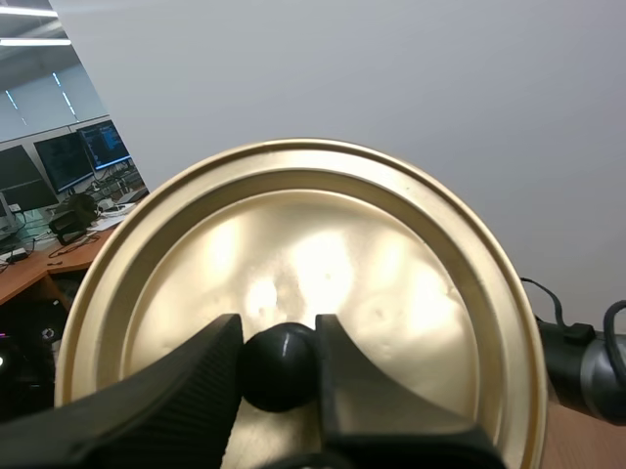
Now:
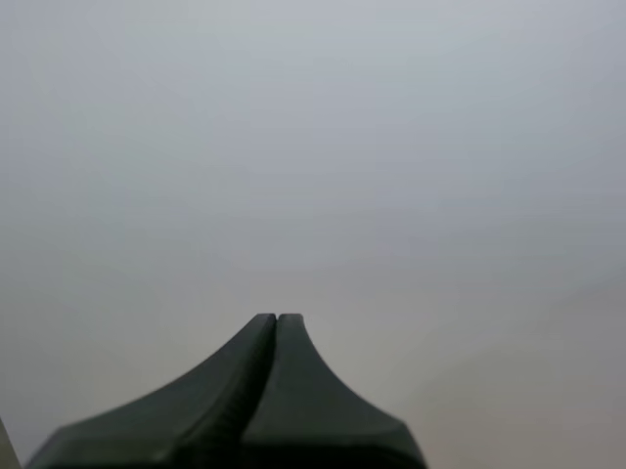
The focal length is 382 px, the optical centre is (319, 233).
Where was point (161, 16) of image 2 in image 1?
[295, 65]
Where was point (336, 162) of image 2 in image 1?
[435, 145]
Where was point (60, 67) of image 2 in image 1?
[233, 114]
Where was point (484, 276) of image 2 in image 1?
[566, 213]
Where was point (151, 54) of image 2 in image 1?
[291, 92]
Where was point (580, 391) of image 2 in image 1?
out of view
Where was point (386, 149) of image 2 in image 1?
[473, 129]
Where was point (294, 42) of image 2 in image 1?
[393, 63]
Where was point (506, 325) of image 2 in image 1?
[589, 249]
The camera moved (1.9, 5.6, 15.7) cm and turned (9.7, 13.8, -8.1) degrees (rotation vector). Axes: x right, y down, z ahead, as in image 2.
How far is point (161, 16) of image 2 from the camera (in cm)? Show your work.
Match in image 1: (295, 65)
Lens distortion: small
Without the rotation = (295, 65) rotated by (-9.7, -13.8, 8.1) degrees = (223, 125)
Parallax in y = 125 - 16 = 109 px
Pixels from centre = 125 - 233 = -108 px
Depth = (focal length · move down - pixels from centre · move ahead) / parallax = (382 · 5.6 - (-108) · 15.7) / 109 = (2139.2 - (-1695.6)) / 109 = 3834.8 / 109 = 35.2 cm
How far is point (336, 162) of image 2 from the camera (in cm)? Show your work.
Match in image 1: (435, 145)
Lens distortion: small
Without the rotation = (435, 145) rotated by (-9.7, -13.8, 8.1) degrees = (344, 223)
Parallax in y = 223 - 162 = 61 px
Pixels from centre = 223 - 233 = -10 px
Depth = (focal length · move down - pixels from centre · move ahead) / parallax = (382 · 5.6 - (-10) · 15.7) / 61 = (2139.2 - (-157)) / 61 = 2296.2 / 61 = 37.6 cm
